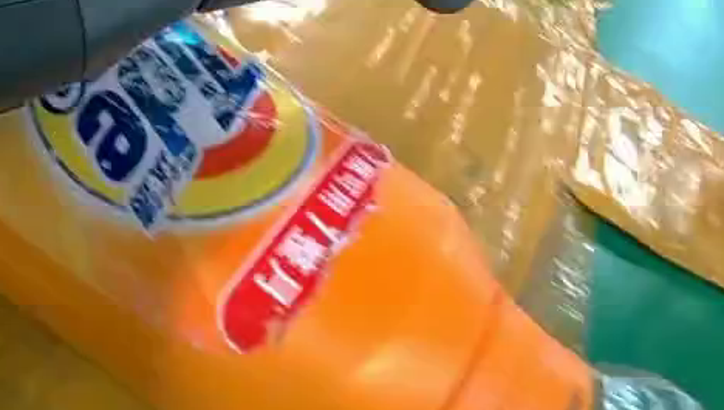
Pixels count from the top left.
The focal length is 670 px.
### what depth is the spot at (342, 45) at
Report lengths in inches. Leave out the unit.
10.0

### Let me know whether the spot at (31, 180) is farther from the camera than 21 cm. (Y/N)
N

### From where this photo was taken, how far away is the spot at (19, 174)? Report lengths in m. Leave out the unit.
0.124

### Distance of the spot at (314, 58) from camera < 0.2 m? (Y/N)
N

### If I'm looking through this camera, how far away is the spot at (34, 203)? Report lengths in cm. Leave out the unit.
12.4

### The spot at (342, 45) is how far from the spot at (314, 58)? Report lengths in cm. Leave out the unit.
1.6

